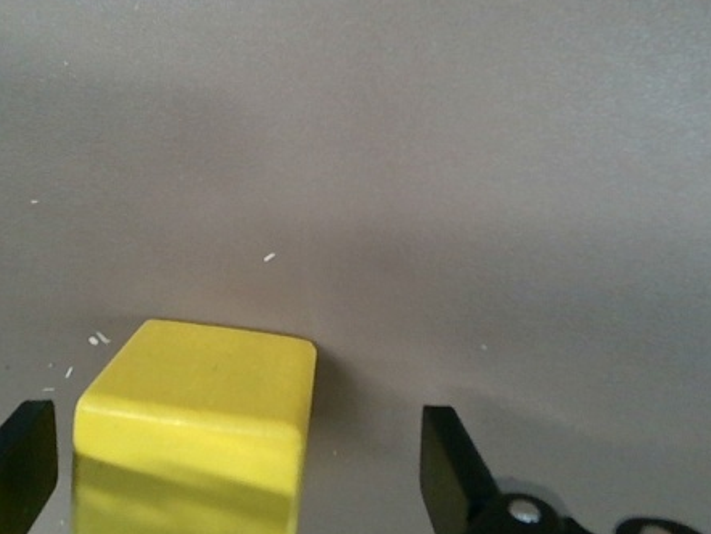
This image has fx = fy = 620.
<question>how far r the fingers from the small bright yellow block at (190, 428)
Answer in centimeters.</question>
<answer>4.1 cm</answer>
